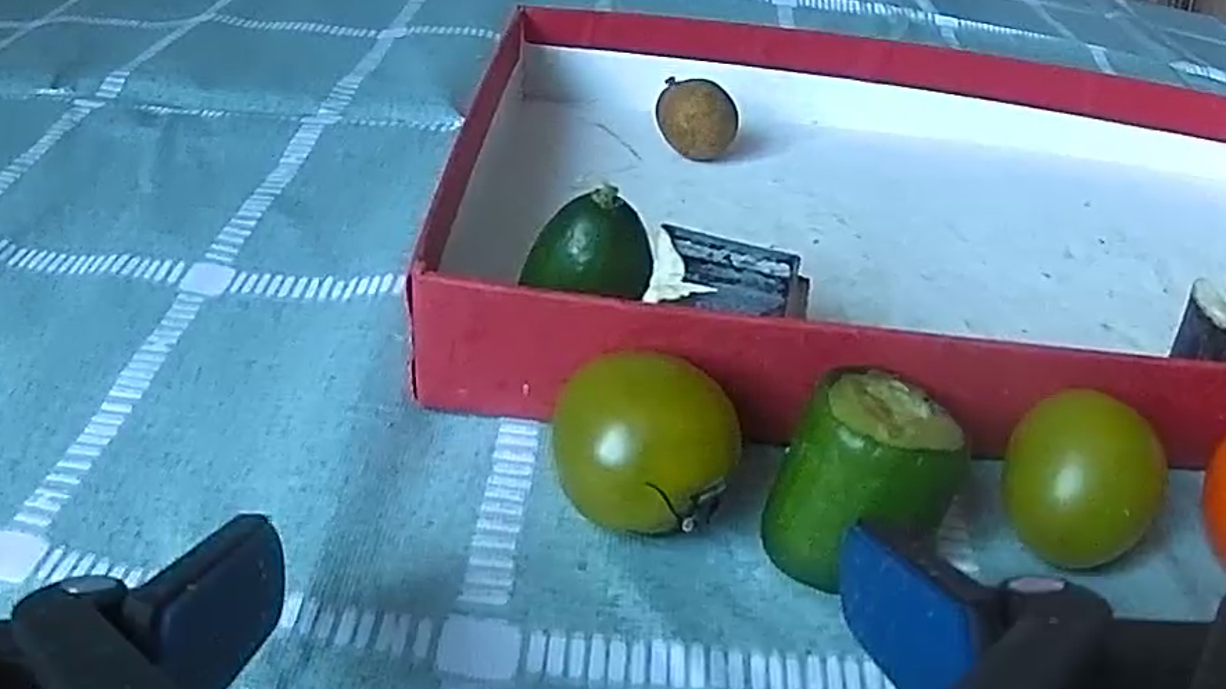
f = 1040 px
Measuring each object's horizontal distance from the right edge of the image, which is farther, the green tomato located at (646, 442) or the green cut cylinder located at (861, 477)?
the green tomato

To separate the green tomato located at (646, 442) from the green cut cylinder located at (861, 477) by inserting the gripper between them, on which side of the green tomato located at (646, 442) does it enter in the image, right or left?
right

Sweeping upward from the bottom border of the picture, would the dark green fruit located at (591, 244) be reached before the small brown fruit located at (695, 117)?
yes

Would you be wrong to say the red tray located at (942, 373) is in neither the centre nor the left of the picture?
no

